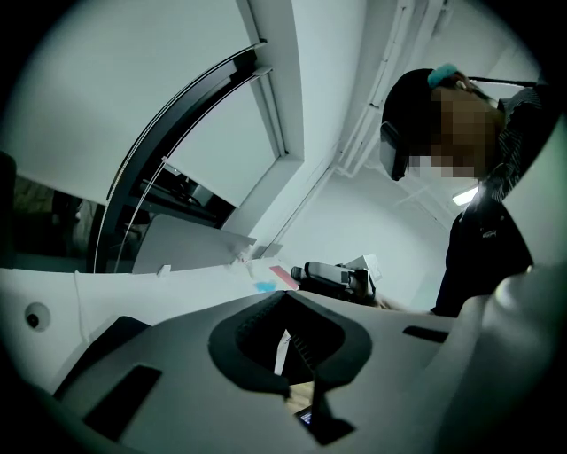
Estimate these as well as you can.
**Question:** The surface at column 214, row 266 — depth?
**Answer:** The surface at column 214, row 266 sits 78.0 centimeters from the camera.

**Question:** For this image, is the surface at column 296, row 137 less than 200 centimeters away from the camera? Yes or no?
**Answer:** Yes

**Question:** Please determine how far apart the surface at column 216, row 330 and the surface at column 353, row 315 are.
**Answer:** distance from the surface at column 216, row 330 to the surface at column 353, row 315 is roughly 7.4 centimeters

